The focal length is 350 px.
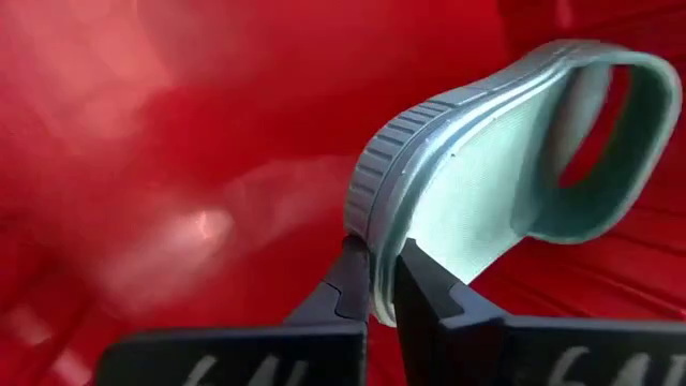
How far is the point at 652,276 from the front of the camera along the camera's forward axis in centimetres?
17.1

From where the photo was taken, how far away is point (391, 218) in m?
0.099

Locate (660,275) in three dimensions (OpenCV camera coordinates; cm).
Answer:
(15.2, 3.9, 17.0)

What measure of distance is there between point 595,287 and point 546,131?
8.5cm

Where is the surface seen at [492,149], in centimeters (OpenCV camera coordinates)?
(6.3, -2.0, 15.5)

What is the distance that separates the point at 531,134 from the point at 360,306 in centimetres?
14.0

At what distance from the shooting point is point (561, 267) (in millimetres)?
195

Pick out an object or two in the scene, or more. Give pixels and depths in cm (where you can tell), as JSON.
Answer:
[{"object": "sage-green slide", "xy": [504, 139], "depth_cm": 15.6}, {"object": "strap", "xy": [600, 139]}]

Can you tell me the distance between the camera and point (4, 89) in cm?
16.7

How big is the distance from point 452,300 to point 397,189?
0.041 metres

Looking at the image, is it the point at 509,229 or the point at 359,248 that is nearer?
the point at 359,248

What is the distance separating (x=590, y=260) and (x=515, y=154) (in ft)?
0.261

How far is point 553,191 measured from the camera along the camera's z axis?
0.646 ft

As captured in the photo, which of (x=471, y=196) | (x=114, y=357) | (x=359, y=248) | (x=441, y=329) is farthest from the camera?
(x=471, y=196)

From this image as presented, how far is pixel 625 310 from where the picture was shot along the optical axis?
166 mm

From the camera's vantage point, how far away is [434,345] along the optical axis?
6.1 cm

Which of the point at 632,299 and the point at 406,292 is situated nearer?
the point at 406,292

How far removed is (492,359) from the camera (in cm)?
4.2
